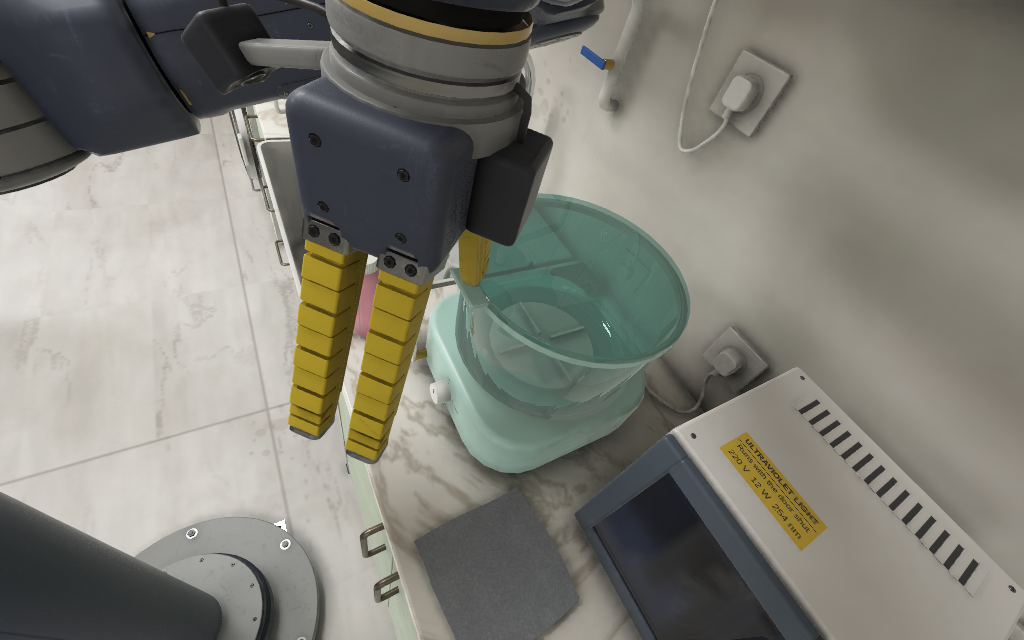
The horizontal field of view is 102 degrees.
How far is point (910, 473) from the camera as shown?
1.731 feet

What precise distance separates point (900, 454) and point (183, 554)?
155.7 cm

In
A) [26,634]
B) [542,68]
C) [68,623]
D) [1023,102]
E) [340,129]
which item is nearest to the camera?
[340,129]

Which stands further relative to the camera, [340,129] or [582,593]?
[582,593]

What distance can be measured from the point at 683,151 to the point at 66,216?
8.023ft

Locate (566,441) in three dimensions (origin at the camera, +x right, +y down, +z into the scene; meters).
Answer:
(0.076, 0.169, 0.577)

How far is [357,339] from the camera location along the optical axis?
705 mm

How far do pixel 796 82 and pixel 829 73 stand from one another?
3.7 centimetres

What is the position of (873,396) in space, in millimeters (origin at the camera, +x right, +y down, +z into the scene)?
(474, 100, 544)

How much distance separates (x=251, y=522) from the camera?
1.187 meters

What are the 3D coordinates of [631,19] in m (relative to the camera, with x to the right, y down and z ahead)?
(0.196, -0.493, 0.680)

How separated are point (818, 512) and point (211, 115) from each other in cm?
62.6

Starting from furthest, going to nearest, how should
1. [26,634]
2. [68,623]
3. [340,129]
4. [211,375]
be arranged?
1. [211,375]
2. [68,623]
3. [26,634]
4. [340,129]

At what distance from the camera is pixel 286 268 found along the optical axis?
186.7 centimetres

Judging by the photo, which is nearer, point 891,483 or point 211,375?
point 891,483

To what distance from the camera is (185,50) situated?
0.921ft

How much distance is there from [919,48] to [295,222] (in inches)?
50.67

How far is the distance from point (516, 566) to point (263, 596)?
86.7 centimetres

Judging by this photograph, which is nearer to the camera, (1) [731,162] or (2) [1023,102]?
(2) [1023,102]

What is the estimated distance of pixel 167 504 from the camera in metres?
1.206

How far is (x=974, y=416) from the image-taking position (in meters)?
0.465

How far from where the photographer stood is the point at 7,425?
4.062 ft

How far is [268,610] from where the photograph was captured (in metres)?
1.033
